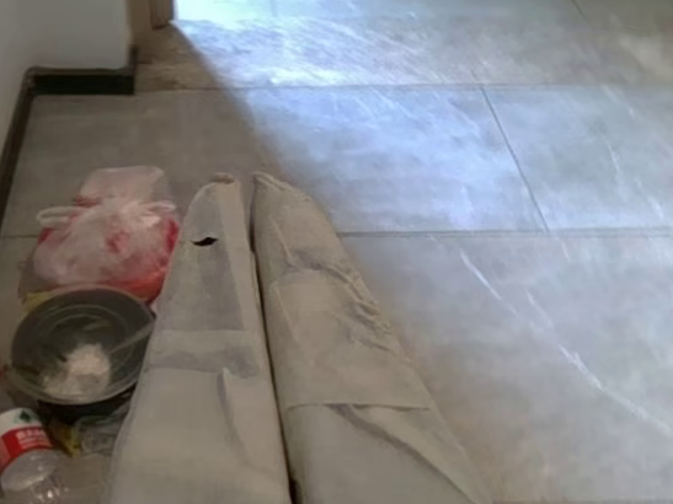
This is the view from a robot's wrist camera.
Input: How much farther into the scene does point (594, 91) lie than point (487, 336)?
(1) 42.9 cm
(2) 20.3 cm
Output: (1)
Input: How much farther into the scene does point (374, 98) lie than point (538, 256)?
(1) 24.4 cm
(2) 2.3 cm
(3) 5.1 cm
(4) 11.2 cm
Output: (1)
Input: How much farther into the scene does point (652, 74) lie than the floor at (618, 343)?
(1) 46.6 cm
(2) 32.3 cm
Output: (1)
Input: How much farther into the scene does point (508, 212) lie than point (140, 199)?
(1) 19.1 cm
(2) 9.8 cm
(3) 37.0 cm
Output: (1)
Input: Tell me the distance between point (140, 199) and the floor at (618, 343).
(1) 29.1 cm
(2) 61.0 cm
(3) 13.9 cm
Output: (2)
